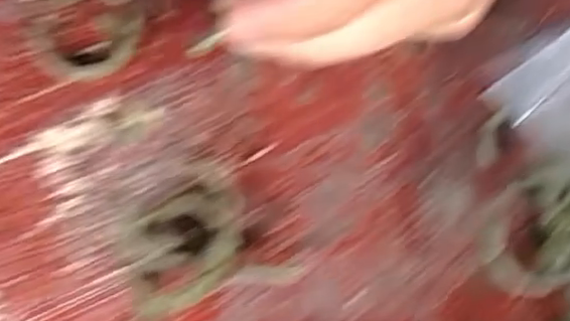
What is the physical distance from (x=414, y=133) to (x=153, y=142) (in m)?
0.059

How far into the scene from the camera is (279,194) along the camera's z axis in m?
0.139

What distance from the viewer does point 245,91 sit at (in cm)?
14.8

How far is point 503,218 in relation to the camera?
0.435 ft

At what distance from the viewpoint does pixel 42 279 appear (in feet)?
0.448

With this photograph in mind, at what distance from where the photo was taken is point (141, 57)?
0.151m

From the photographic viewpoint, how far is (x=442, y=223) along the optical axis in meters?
0.136

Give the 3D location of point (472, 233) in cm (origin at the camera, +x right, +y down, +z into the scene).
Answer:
(4.0, 1.6, 13.5)

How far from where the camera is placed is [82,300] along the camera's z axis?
5.28 inches

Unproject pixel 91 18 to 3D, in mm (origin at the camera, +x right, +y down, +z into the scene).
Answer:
(-46, -34, 152)

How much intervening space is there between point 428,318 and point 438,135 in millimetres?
41

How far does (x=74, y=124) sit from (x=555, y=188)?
4.16 inches

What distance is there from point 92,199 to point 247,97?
1.63 inches

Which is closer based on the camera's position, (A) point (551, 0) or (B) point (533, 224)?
(B) point (533, 224)

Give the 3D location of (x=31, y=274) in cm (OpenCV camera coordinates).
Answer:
(-5.4, 2.4, 13.7)

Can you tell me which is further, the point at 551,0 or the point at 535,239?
the point at 551,0

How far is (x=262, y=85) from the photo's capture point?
5.83 inches

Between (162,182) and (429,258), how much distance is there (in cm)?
6.0

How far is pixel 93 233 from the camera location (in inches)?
5.49

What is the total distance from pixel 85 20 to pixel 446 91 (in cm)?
8.7
